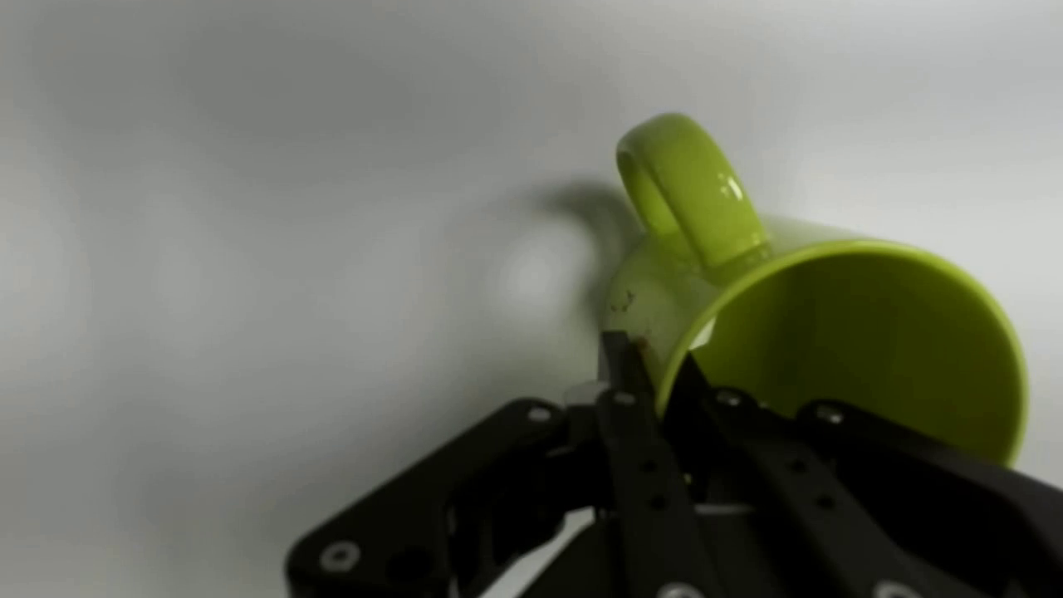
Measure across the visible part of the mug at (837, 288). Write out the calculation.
True size ≈ 10.3 cm
Edge pixels: (626, 258), (1003, 312)
Size in the image = √((1003 - 626)² + (312 - 258)²) = 381 px
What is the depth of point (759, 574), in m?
0.084
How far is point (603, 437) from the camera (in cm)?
11.2
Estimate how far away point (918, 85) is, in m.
0.210
